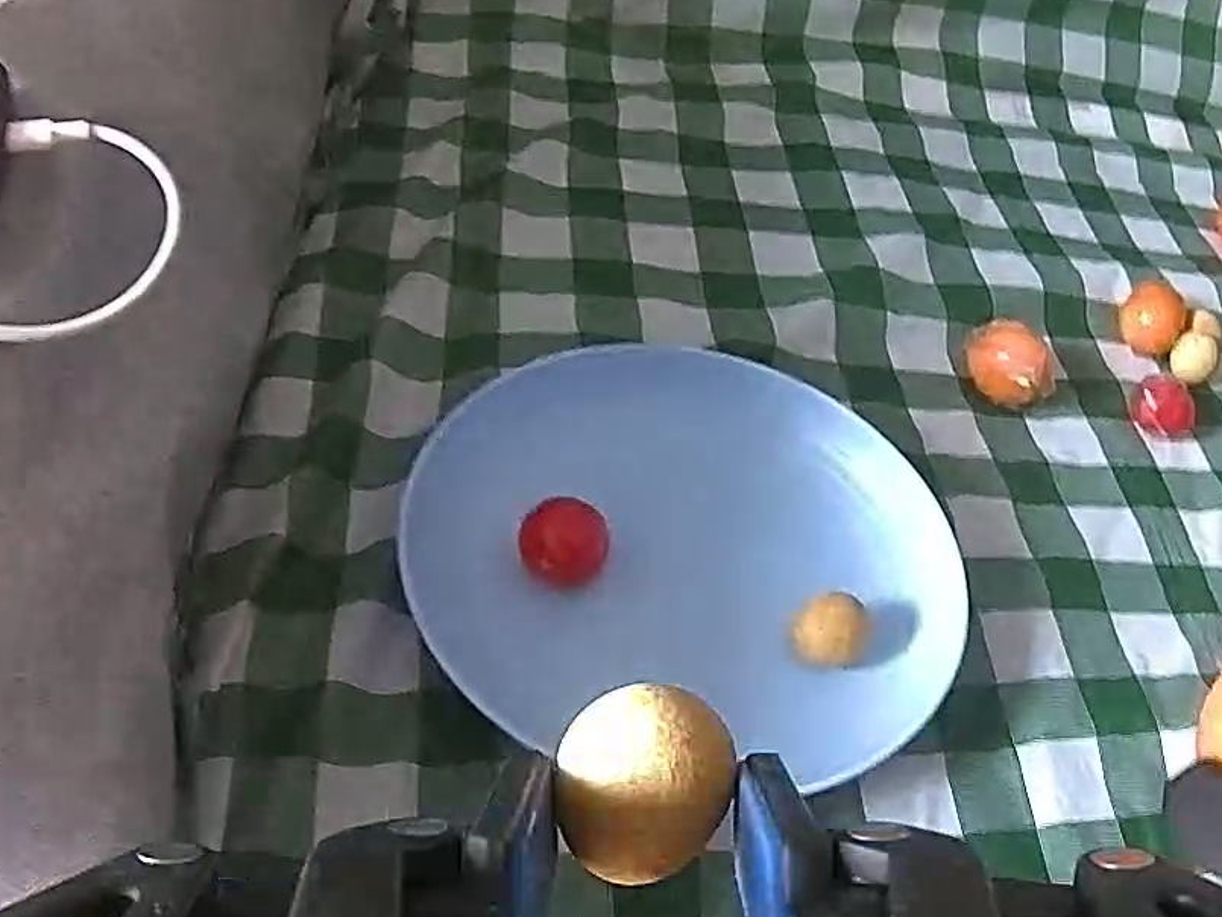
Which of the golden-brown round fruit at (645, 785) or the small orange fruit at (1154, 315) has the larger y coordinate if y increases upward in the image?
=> The small orange fruit.
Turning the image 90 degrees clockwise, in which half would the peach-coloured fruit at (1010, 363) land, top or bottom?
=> Bottom.
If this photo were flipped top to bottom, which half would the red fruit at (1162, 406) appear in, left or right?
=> Right.
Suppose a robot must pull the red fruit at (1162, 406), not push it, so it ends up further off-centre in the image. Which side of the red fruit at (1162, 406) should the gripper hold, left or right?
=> Right.
